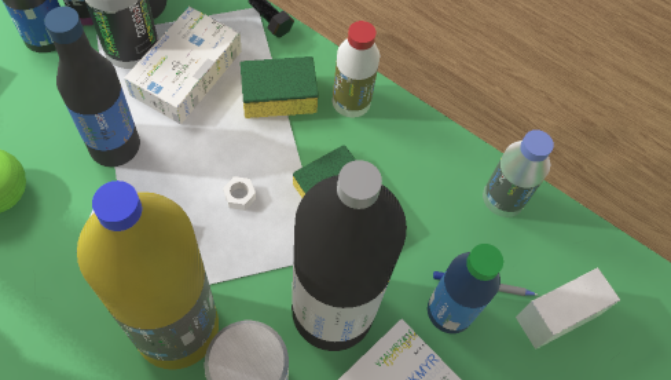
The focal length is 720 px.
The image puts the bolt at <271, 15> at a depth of 906 mm.
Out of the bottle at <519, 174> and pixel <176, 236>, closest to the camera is pixel <176, 236>.
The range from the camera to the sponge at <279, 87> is 839 mm.
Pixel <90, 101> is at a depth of 701 mm.
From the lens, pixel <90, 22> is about 909 mm away.
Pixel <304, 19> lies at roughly 1986 mm from the camera.
